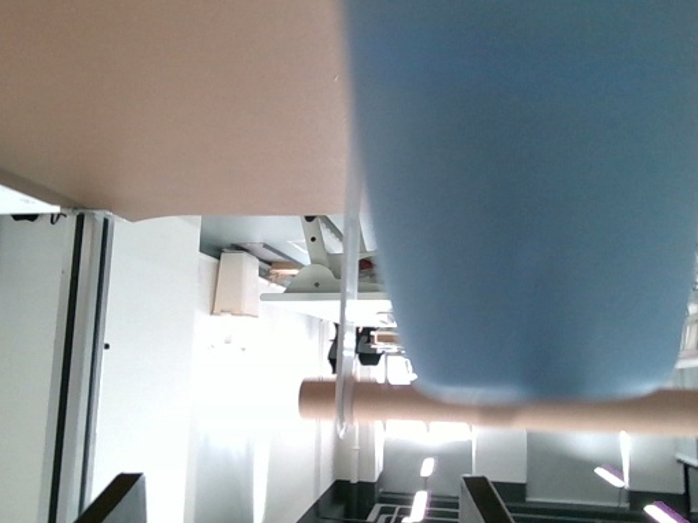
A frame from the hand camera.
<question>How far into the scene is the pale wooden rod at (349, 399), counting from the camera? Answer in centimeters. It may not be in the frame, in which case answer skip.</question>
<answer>Its depth is about 15.9 centimeters.</answer>
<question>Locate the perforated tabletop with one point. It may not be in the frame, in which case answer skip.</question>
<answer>skip</answer>
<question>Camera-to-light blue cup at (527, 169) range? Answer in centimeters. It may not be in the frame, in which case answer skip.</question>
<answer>Approximately 14.6 centimeters.</answer>
